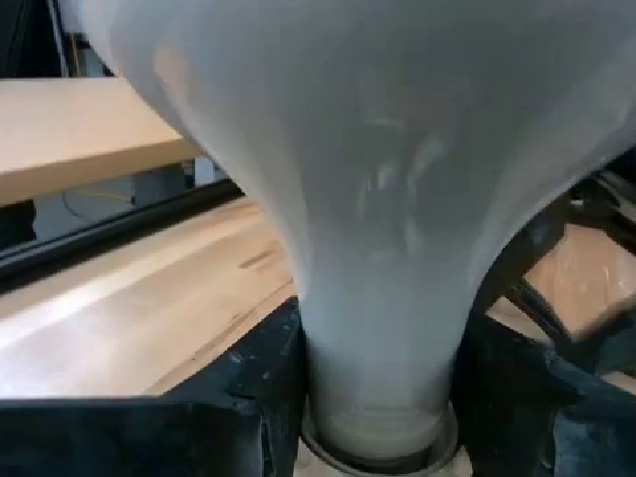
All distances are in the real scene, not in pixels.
> Between pixel x=459, y=98 and pixel x=475, y=382, what's the distance? Tell me briefly.
Just about 53 millimetres.
> Can you tell how far pixel x=459, y=98 is from the camera? Tell me briefly.
50 millimetres.
> What's the distance from my viewpoint to pixel x=475, y=382? Tell me briefly.
About 78 millimetres.
> Estimate how far from the lens pixel x=168, y=435 is. Tell me briefly.
I'd estimate 36 millimetres.
> I'd like the distance from the camera to pixel x=321, y=77. Tell me briefly.
Around 51 millimetres.
> Q: distance between pixel x=380, y=270 and pixel x=168, y=435? Tell me briefly.
approx 40 millimetres
> Between pixel x=225, y=317 and pixel x=380, y=270, which is at greater depth? Tell me briefly.
Farther: pixel x=225, y=317
